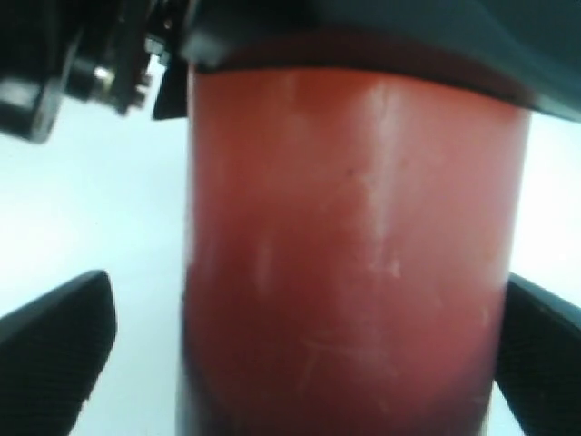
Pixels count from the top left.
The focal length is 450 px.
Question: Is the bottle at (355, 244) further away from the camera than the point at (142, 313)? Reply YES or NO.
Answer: NO

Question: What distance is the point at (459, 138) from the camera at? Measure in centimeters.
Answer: 7.5 cm

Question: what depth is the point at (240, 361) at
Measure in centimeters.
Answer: 7.8 cm

